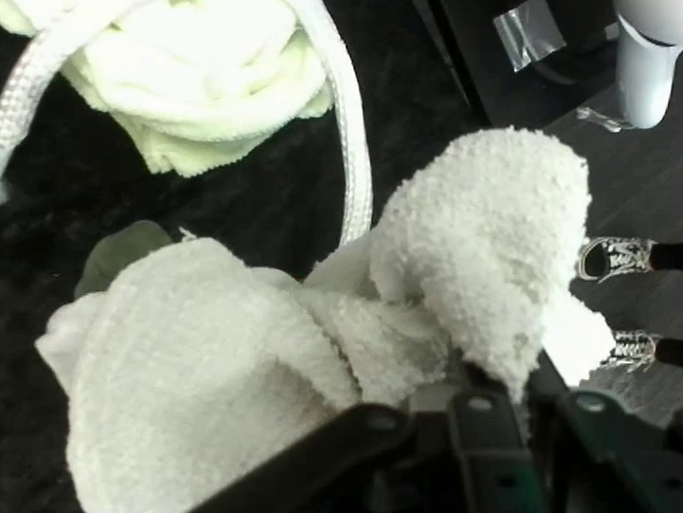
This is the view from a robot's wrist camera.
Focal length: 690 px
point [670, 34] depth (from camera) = 41.0 cm
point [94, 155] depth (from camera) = 34.1 cm
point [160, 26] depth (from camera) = 28.5 cm
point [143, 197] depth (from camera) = 35.2 cm
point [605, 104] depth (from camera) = 54.3 cm
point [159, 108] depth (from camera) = 28.7 cm
